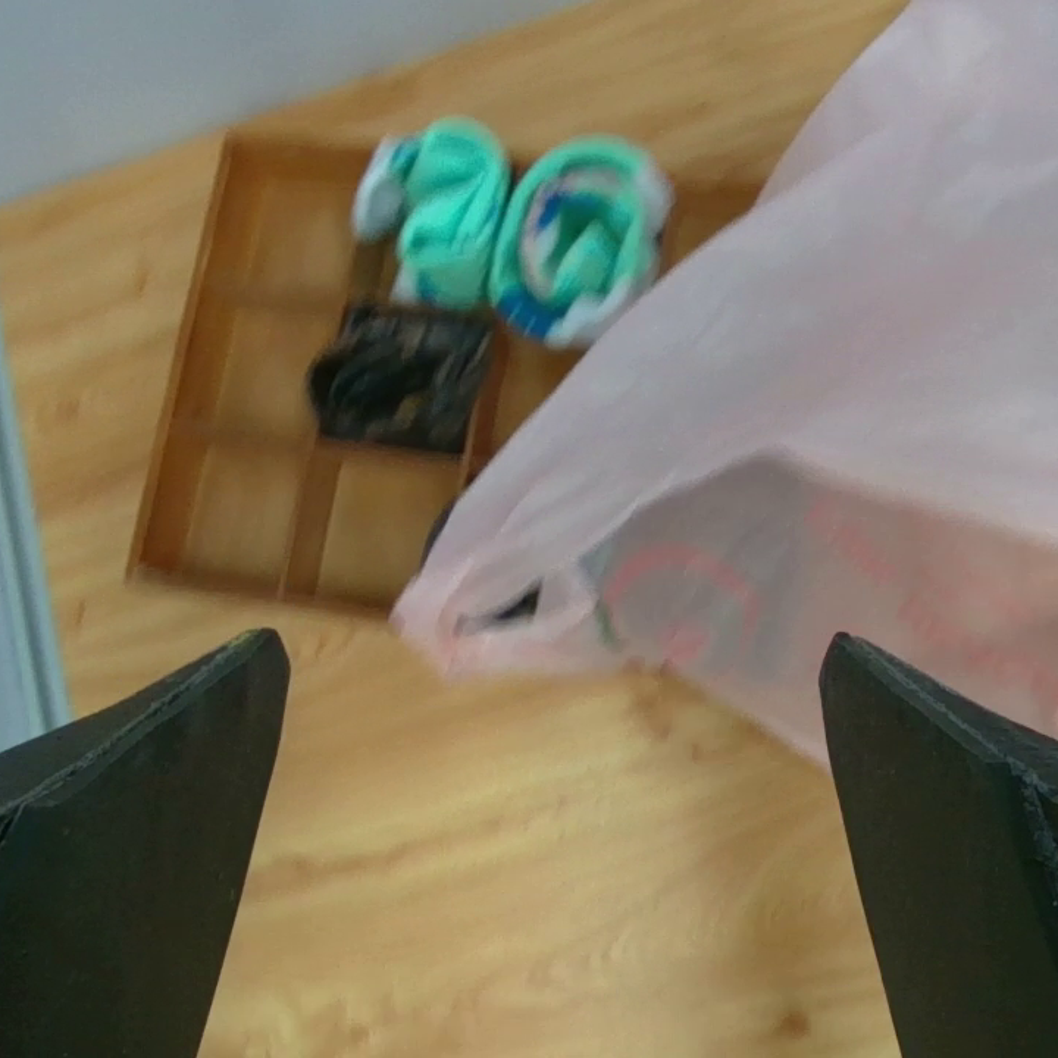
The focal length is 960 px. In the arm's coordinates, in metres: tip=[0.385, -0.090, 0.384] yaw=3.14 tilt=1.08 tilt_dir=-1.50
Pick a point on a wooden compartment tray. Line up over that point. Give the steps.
Wooden compartment tray: at (287, 512)
Where the gripper would land: (652, 711)
Error right in the picture: about -0.207 m
Error up in the picture: about 0.111 m
Picture right, in the arm's axes = (cos(yaw), sin(yaw)) = (cos(3.14), sin(3.14)) = (-1.000, 0.002)
Picture up, in the arm's axes = (-sin(yaw), cos(yaw)) = (-0.002, -1.000)
Move = error right * picture right + error up * picture up = -0.207 * (-1.000, 0.002) + 0.111 * (-0.002, -1.000) = (0.207, -0.111) m
Target = tip + move = (0.385, -0.090) + (0.207, -0.111) = (0.592, -0.201) m
Distance to move = sqrt(0.207^2 + (-0.111)^2) = 0.235 m
Lined up before the move (within 0.02 m)? 0.235 >= 0.02, so no
